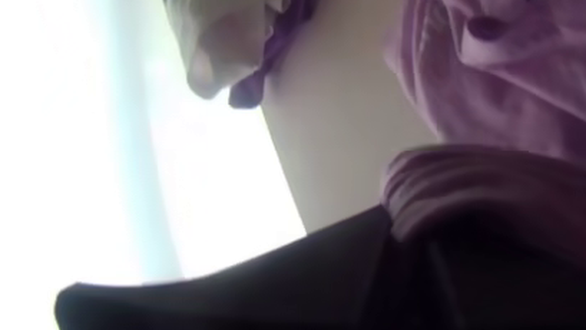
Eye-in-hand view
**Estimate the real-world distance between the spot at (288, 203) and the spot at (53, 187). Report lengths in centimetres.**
The direct distance between the spot at (288, 203) and the spot at (53, 187) works out to 33.9 centimetres.

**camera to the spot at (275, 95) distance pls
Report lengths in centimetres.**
Along the camera's viewing axis, the spot at (275, 95) is 55.8 centimetres out.

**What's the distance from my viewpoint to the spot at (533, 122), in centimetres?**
The depth of the spot at (533, 122) is 19.5 centimetres.

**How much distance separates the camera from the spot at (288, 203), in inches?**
Relative to the camera, the spot at (288, 203) sits at a depth of 22.7 inches.

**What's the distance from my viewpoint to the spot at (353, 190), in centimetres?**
The distance from the camera to the spot at (353, 190) is 41.8 centimetres.

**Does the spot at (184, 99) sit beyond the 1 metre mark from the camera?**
no

